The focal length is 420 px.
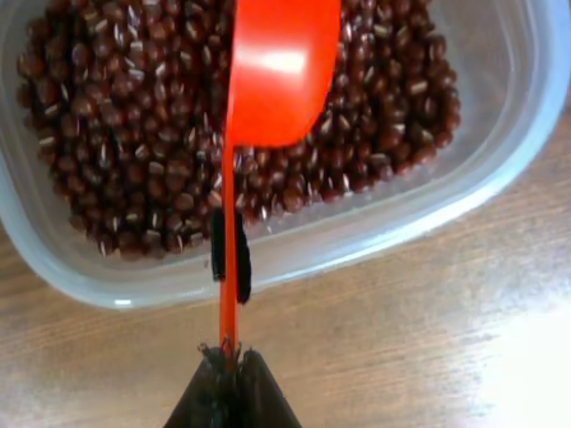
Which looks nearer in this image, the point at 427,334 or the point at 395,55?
the point at 395,55

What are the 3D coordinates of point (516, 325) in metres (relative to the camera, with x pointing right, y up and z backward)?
(0.095, -0.046, -0.182)

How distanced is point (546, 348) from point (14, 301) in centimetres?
25.2

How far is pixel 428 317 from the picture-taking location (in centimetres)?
18.5

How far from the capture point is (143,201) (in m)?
0.136

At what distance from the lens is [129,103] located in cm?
13.2

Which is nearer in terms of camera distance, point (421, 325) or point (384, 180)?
point (384, 180)

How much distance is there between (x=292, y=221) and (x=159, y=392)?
12.2cm

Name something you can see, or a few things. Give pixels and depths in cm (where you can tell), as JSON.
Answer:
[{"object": "beans", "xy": [129, 131], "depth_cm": 13.3}, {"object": "clear tub", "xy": [395, 226]}, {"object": "orange-red scoop", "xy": [274, 66]}]

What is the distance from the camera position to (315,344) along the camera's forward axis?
0.191 m

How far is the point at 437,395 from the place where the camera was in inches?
7.39

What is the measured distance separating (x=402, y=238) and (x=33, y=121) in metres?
0.120

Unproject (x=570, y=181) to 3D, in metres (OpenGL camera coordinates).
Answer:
(0.111, 0.013, -0.174)

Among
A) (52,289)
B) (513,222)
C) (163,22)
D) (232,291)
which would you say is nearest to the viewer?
(232,291)

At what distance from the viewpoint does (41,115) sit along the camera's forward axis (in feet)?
0.420

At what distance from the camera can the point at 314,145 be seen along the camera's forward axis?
5.88 inches

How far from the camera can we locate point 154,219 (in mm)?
137
